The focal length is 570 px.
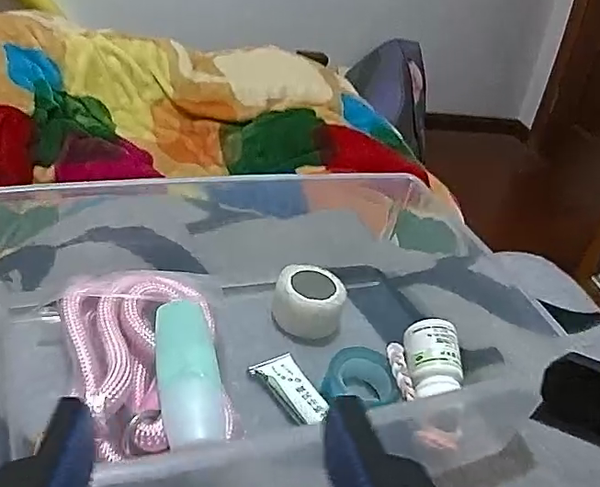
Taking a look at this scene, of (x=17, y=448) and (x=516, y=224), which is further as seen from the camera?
(x=516, y=224)

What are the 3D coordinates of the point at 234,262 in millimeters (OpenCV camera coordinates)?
(-37, 11, 319)

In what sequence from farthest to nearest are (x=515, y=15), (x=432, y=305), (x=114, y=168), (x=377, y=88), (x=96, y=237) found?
(x=515, y=15)
(x=377, y=88)
(x=114, y=168)
(x=432, y=305)
(x=96, y=237)

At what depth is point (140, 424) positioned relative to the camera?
205 mm

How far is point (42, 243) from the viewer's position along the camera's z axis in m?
0.258

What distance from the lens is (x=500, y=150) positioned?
7.802ft

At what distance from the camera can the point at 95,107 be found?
75.4 centimetres

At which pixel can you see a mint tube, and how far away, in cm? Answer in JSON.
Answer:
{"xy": [189, 383], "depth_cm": 20.9}

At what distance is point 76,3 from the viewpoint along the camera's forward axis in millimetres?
1462

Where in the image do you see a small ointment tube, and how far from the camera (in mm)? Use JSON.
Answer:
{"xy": [290, 390], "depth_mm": 263}

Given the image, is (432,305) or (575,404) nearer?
(575,404)

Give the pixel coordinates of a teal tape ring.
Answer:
(356, 379)

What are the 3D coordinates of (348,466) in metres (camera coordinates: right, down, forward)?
(0.010, 0.040, 0.096)

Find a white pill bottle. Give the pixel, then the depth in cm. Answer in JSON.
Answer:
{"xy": [433, 357], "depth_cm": 27.4}

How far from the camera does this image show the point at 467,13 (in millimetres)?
2037

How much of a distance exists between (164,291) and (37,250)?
6.8 cm

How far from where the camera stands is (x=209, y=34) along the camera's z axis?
1.707 meters

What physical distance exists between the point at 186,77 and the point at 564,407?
78.5 centimetres

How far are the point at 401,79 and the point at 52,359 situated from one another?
1.698 metres

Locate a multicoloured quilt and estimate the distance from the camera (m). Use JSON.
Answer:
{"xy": [74, 117], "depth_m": 0.729}

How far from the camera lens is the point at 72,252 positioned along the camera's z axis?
0.268m

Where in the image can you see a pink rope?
(102,346)

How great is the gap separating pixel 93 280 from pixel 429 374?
0.173 metres
